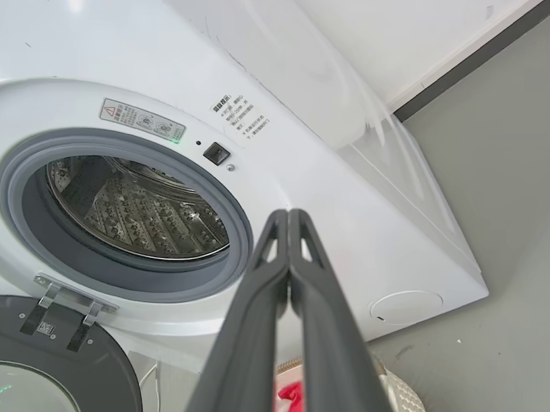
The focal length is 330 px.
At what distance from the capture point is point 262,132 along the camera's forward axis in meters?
0.320

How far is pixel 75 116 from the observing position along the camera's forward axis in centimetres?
34.0

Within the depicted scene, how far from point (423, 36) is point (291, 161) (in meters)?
0.681

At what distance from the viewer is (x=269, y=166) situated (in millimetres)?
345

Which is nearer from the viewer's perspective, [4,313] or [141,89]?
[141,89]

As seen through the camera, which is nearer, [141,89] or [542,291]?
[141,89]

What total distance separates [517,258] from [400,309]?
0.211m

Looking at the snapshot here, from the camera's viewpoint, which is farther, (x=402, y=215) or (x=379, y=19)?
(x=379, y=19)

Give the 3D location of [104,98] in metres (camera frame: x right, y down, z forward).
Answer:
(-0.167, -0.105, 0.323)

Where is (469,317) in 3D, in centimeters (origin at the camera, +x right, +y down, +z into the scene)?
(32.0, 18.4, 53.4)

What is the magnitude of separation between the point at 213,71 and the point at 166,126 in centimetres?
9.2

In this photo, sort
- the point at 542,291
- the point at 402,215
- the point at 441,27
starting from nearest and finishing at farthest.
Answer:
the point at 402,215
the point at 542,291
the point at 441,27

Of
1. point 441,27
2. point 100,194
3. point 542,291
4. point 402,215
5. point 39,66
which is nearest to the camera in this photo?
point 39,66

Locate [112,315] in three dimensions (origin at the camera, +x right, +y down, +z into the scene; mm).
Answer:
(-299, 201, 617)

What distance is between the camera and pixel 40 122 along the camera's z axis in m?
0.345

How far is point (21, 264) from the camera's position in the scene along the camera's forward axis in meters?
0.534

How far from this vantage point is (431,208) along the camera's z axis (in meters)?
0.533

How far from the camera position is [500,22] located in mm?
746

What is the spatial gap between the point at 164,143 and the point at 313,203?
0.582ft

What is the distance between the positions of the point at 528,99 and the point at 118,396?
0.980 m

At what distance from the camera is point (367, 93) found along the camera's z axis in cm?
70.8

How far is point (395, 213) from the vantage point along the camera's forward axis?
0.387 metres

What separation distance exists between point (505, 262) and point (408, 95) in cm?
54.2
